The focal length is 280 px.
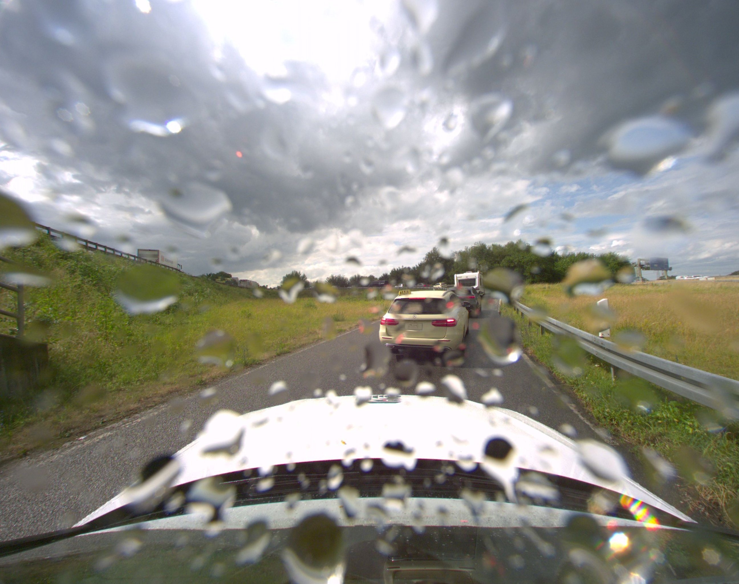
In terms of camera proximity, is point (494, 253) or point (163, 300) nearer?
point (163, 300)

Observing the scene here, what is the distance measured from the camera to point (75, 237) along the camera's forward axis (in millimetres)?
21849

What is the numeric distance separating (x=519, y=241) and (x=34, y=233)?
3291 inches

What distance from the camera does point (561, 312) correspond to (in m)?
14.6

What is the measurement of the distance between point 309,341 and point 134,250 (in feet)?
141

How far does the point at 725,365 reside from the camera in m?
4.97

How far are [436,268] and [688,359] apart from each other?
70614 mm

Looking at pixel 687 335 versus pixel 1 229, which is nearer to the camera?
pixel 687 335

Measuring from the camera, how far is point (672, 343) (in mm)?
6667

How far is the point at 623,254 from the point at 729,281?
3398 centimetres

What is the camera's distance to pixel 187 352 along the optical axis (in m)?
7.93

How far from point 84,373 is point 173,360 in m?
1.70

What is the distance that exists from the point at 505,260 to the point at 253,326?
213ft

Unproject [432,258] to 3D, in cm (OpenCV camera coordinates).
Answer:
(1621, -889, 7809)

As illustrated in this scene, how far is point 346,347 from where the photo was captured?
7.42 meters

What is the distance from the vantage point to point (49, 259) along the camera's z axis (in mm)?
12269

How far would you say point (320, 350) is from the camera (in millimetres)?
7383

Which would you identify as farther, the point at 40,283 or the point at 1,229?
the point at 1,229

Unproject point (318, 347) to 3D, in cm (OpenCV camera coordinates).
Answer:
(-153, 155, 760)

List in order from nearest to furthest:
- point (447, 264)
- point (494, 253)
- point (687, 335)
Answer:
point (687, 335) < point (494, 253) < point (447, 264)

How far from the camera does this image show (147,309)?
1128 cm

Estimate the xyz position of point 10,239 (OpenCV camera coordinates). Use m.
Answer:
(-15.28, -2.10, 11.61)

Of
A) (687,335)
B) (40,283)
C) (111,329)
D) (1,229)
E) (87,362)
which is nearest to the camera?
(87,362)
